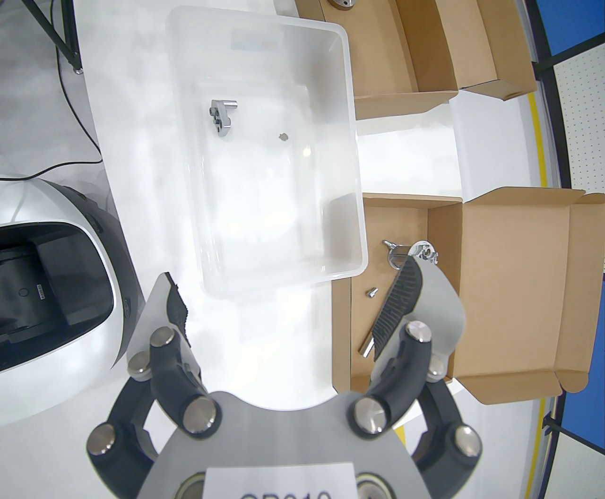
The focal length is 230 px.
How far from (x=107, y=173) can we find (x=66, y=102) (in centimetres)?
74.1

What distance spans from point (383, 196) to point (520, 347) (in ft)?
1.266

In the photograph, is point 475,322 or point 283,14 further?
point 475,322

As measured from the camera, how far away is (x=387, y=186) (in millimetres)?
401

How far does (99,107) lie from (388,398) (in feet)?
1.355

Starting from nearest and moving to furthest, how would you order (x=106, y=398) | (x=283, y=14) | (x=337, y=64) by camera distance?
(x=337, y=64), (x=283, y=14), (x=106, y=398)

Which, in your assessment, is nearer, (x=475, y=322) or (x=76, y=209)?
(x=475, y=322)

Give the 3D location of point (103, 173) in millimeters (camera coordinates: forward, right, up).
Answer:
(685, -604, 227)

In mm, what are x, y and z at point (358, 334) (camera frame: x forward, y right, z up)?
(396, 111, -158)

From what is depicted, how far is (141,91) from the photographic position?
283 mm

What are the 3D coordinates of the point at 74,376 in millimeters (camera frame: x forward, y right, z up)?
(502, -524, -312)

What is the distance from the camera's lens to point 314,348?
15.00 inches

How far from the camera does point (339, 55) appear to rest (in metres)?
0.254

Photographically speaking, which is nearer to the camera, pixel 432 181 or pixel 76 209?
pixel 432 181

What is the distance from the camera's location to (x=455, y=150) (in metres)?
0.439

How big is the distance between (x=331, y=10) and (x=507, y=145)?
4.508 feet

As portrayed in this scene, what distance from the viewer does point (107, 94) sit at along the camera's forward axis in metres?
0.273

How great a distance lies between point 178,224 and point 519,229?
1.797ft

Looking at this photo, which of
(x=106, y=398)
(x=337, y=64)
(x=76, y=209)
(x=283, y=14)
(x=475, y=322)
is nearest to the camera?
(x=337, y=64)

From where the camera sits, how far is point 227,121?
298 mm

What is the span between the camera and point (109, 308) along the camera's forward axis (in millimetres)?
549

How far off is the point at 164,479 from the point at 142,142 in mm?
352

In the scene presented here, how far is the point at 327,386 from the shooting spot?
1.300ft
